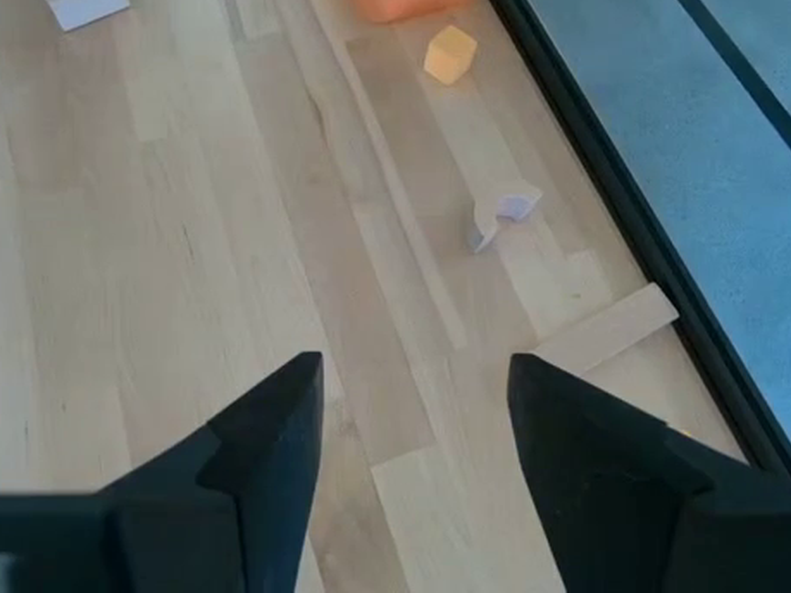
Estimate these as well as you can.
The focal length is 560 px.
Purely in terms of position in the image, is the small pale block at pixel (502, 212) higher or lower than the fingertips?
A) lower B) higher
B) higher
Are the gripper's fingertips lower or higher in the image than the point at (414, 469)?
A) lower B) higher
B) higher
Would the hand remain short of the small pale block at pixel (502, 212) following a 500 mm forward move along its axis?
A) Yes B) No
B) No
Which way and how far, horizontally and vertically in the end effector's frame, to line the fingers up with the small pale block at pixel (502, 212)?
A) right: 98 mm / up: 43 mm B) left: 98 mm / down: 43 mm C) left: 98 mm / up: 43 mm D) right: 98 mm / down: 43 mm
D) right: 98 mm / down: 43 mm
